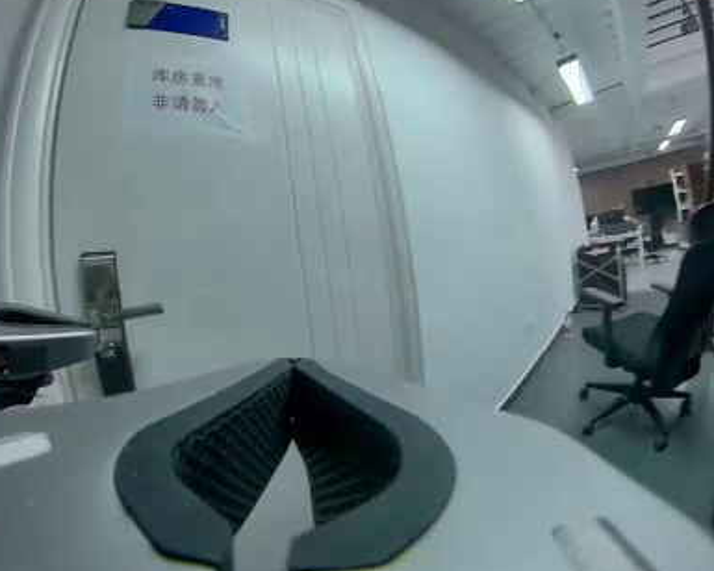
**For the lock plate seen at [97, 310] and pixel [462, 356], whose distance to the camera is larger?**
pixel [462, 356]

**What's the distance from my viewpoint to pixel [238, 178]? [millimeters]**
582 mm

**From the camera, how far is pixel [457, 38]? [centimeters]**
139 cm

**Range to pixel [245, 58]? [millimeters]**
559 mm

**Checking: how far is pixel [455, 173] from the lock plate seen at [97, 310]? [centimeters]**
135 cm

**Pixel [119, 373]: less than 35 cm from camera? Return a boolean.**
false

